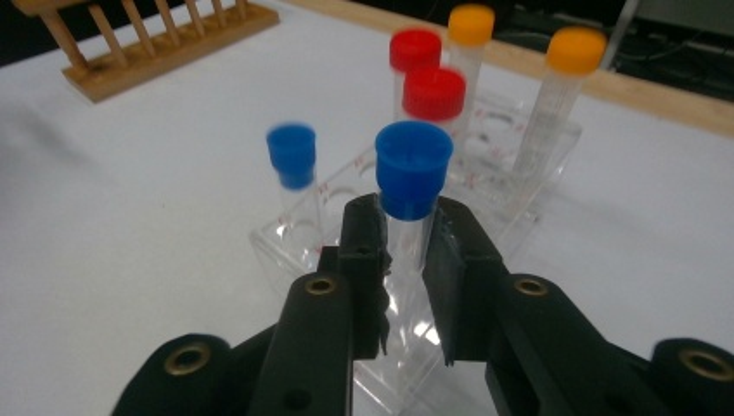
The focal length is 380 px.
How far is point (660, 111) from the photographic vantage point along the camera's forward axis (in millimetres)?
348

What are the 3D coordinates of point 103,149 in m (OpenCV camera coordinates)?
(-0.225, -0.050, 0.319)

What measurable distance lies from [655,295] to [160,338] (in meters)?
0.272

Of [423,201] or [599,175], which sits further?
[599,175]

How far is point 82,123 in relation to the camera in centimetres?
34.6

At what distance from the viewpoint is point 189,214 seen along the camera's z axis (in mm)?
263

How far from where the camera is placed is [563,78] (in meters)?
0.158

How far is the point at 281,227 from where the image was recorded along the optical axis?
15.8cm

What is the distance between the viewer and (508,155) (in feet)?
0.601

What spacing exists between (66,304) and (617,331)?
30.7cm

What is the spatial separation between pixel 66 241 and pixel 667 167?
0.424 meters

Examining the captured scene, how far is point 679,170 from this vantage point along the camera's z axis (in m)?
0.268

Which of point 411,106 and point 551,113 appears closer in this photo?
point 411,106

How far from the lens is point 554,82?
0.162 metres

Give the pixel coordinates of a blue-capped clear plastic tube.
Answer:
(412, 186)

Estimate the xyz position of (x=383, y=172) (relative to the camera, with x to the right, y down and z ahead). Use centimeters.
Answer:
(0.3, -0.7, 6.9)

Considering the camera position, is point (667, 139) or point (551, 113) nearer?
point (551, 113)

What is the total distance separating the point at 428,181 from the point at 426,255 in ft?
0.115
